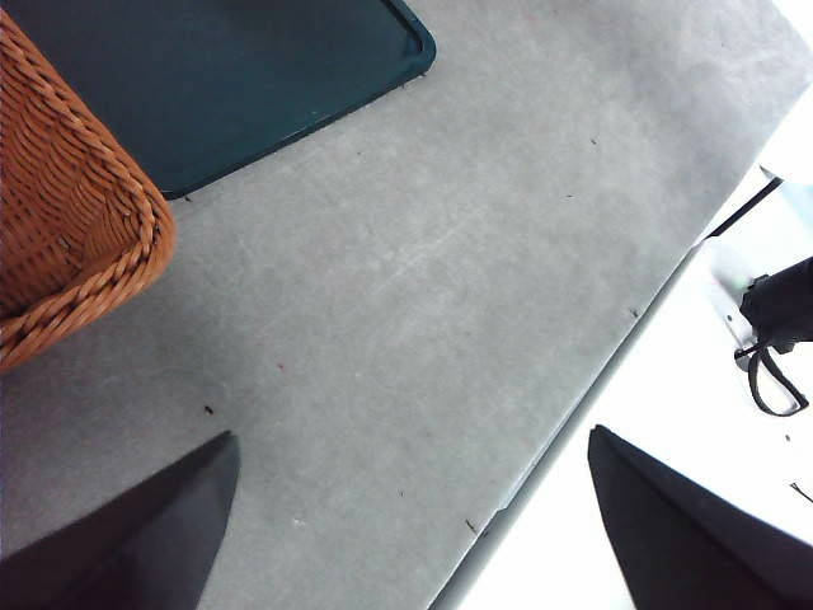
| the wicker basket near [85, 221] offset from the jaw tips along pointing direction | 16.7 cm |
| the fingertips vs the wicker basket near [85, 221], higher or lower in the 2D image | lower |
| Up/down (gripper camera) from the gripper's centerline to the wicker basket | up |
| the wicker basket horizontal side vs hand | left |
